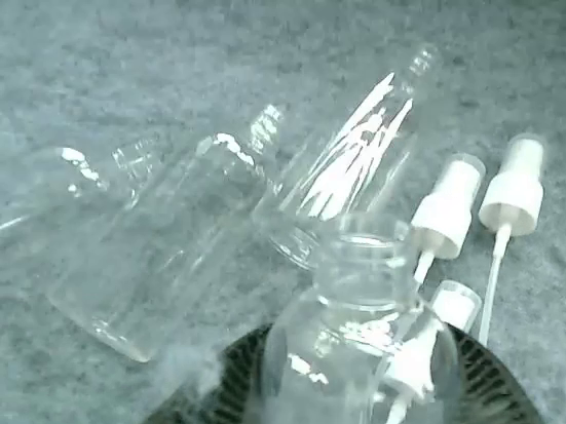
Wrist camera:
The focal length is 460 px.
- Whats the length of the bottle at [128, 287]
(in centimeters)
- 12.2 centimeters
